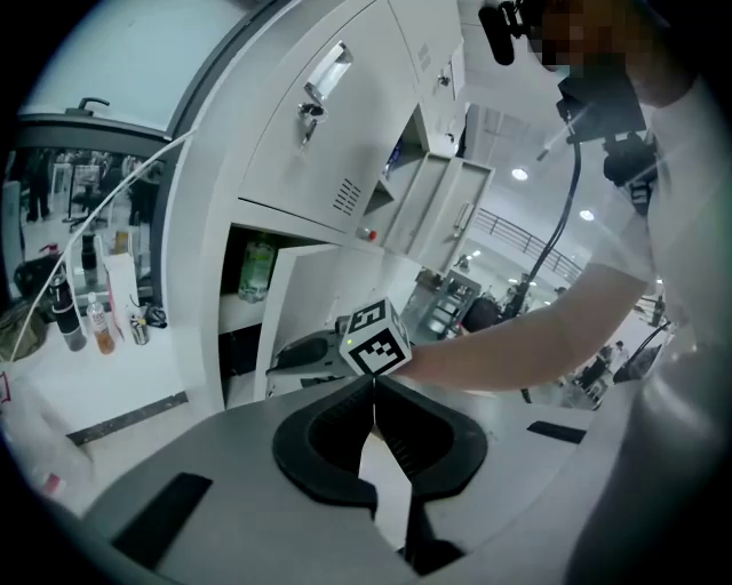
is there a green bottle here
True or false?
Answer: True
Seen from the camera, which is farther off, the spot at pixel (376, 179) or the spot at pixel (515, 193)?
Answer: The spot at pixel (515, 193)
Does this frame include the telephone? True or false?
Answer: False
